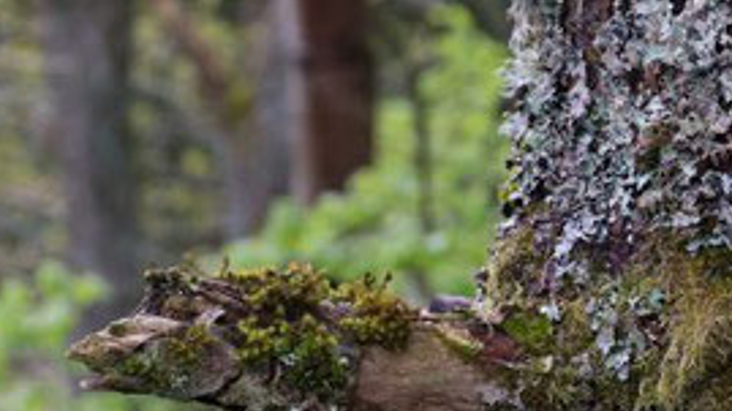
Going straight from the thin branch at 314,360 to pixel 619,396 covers 11.6 centimeters.
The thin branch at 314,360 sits 80.9 centimeters from the camera.
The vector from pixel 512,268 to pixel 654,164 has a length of 7.2 centimeters.
